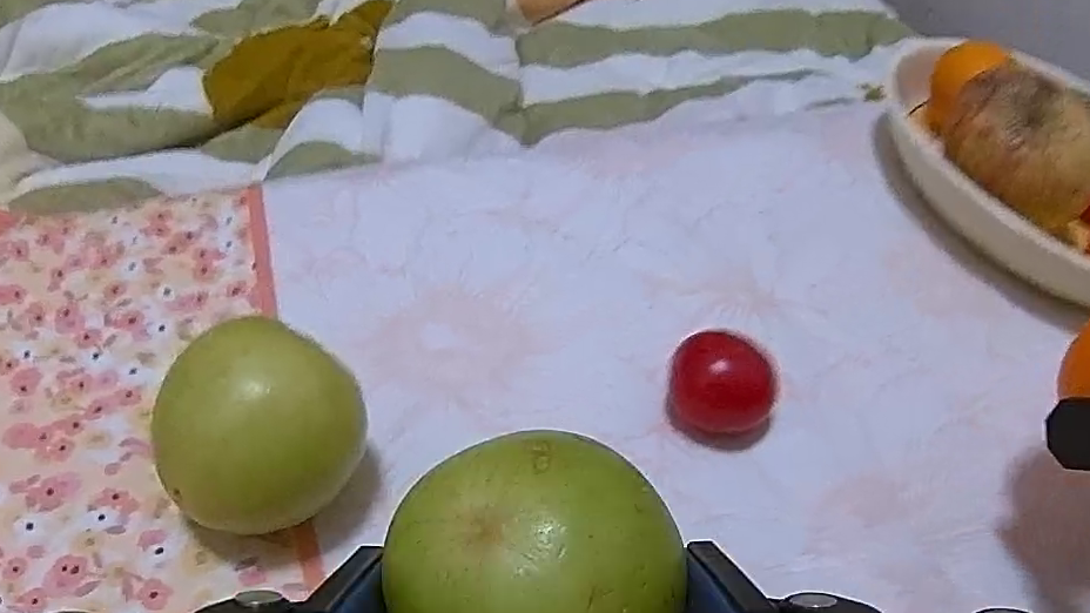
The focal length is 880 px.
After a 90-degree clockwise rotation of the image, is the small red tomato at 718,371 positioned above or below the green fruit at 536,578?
below
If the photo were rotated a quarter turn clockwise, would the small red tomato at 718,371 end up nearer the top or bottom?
bottom
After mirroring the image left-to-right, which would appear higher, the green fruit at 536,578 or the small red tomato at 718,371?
the small red tomato
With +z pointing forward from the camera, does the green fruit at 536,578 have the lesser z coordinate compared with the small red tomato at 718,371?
yes
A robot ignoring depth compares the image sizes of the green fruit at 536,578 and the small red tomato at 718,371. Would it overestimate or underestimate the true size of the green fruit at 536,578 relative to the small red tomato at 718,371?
overestimate
